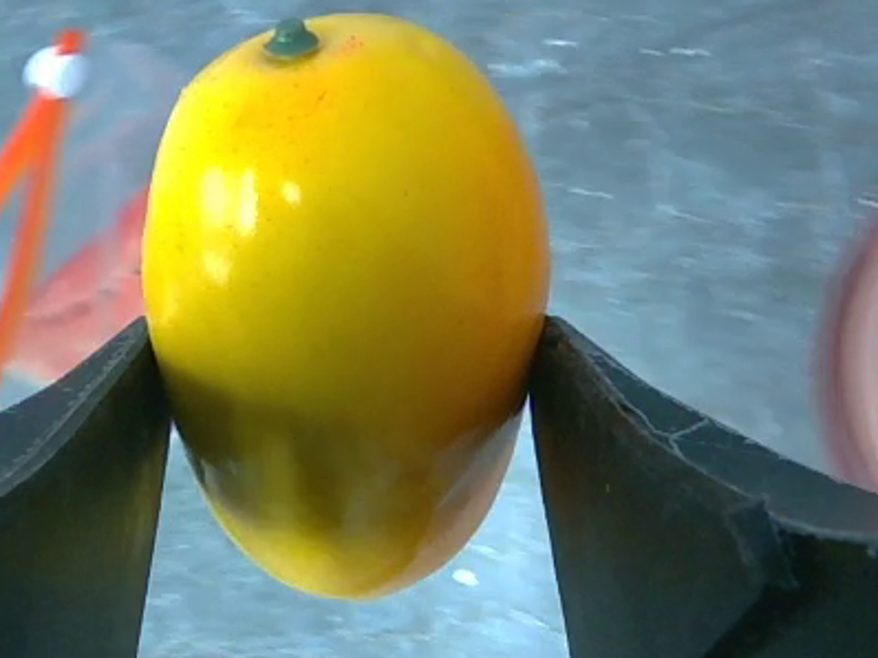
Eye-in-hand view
(1) In a vertically flipped version of this photo, is the bag located at (87, 281) on the right or left?
Options: right | left
Solution: left
(2) Where should a robot be, right or left of the bag located at (87, 281), to push it away from the side edge of the picture it's nearest?
Options: right | left
Solution: left
